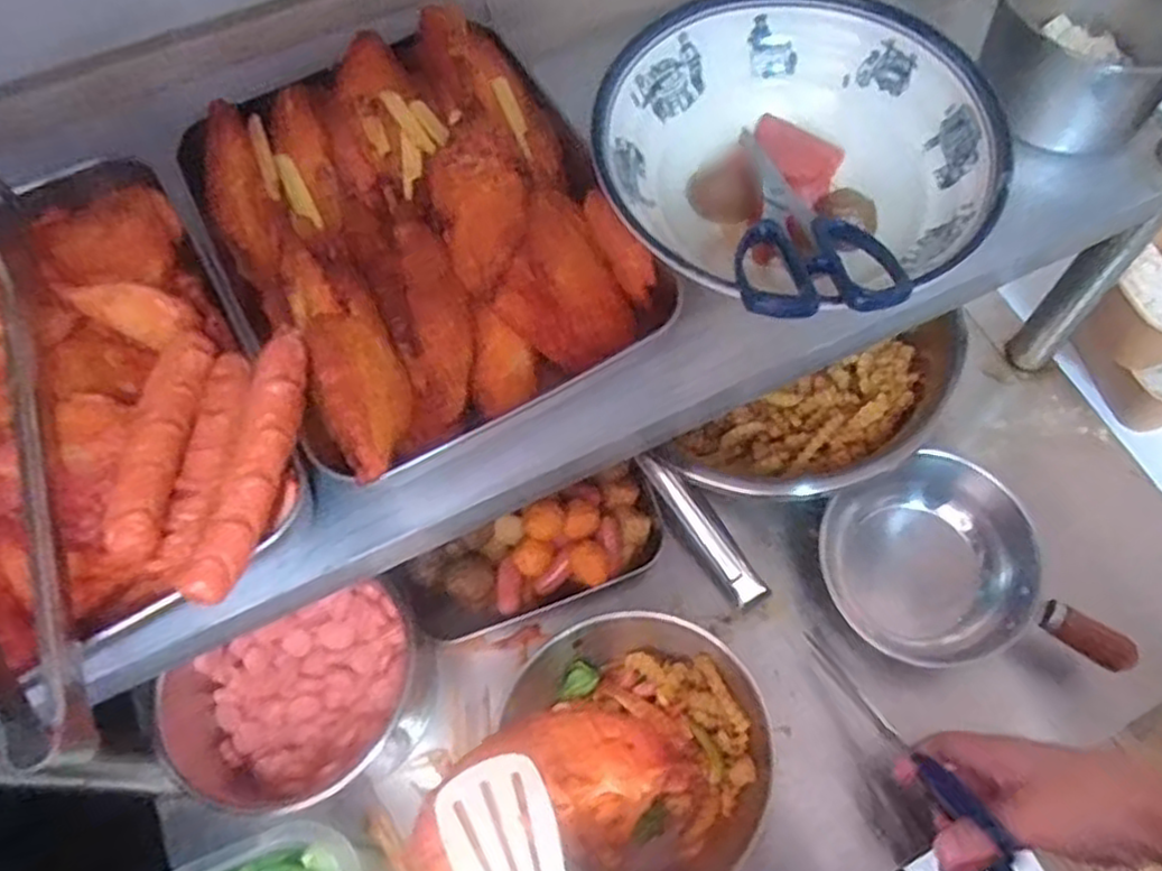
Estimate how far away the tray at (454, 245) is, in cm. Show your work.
Opposite edges: (358, 33), (534, 397)
Physical size ≈ 21.2 cm
Size in the image = √((534 − 358)² + (397 − 33)²) = 404 px
Focal length ≈ 800 px
Distance from the camera = focal length × physical size ÷ size in the image = 800 × 21.2 ÷ 404 = 42.0 cm
